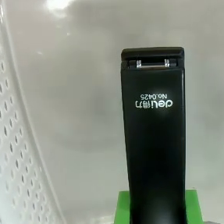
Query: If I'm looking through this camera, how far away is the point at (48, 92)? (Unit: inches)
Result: 7.8 inches
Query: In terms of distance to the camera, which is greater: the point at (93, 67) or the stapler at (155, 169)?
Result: The point at (93, 67)
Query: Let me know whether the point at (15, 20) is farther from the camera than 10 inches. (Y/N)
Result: N
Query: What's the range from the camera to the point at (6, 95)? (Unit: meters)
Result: 0.179 meters
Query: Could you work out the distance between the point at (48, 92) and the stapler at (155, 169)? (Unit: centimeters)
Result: 10.3 centimeters
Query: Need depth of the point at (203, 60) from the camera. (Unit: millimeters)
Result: 199 millimeters
